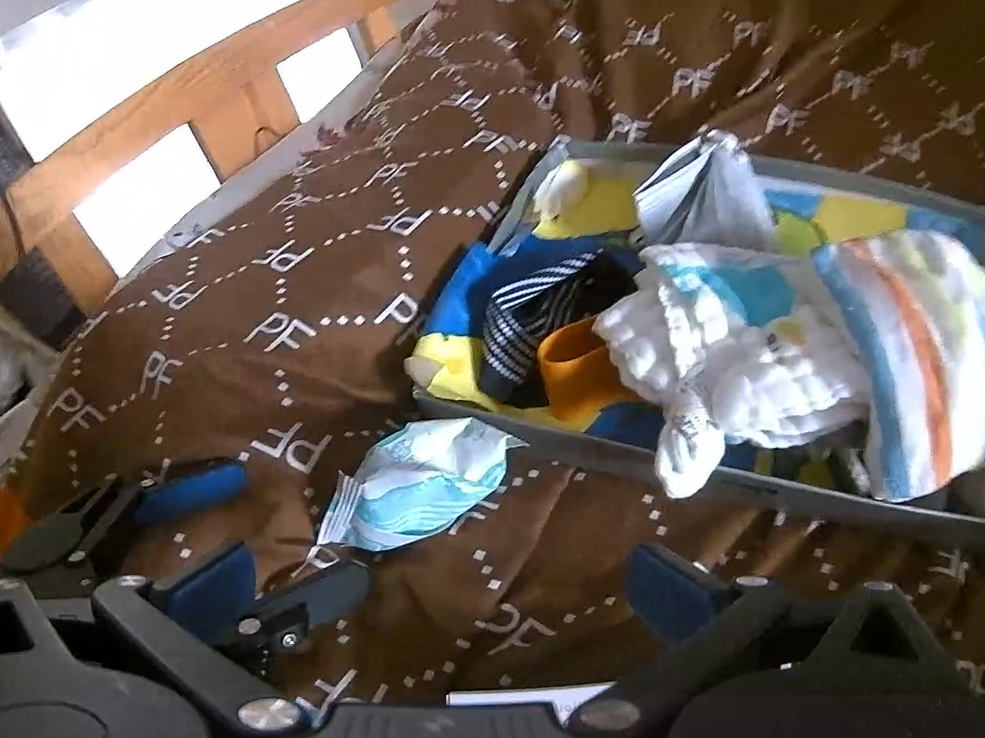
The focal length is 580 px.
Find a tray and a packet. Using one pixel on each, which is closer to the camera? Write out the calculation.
Tray: at (786, 489), depth ≈ 21.0 cm
Packet: at (426, 489), depth ≈ 25.1 cm
Compare the depths: 21.0 < 25.1
Answer: tray
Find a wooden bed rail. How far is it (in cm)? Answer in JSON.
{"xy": [199, 90], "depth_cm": 46.9}
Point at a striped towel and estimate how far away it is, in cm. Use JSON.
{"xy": [919, 356], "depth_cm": 16.7}
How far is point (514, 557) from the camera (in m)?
0.255
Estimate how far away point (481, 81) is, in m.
0.456
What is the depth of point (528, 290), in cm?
30.9
